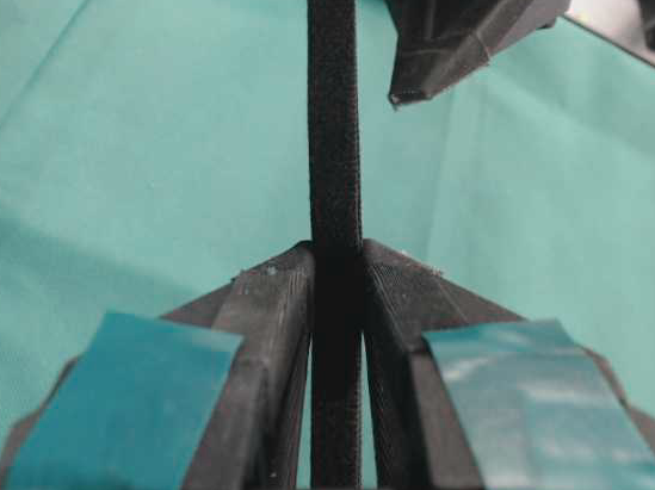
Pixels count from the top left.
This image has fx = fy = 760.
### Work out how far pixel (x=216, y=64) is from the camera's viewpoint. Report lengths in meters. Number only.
0.476

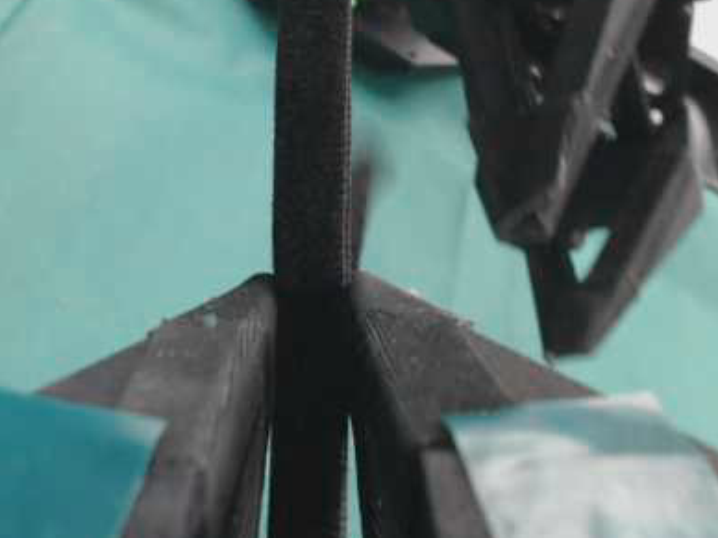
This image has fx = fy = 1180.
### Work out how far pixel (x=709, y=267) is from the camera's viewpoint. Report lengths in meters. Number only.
0.731

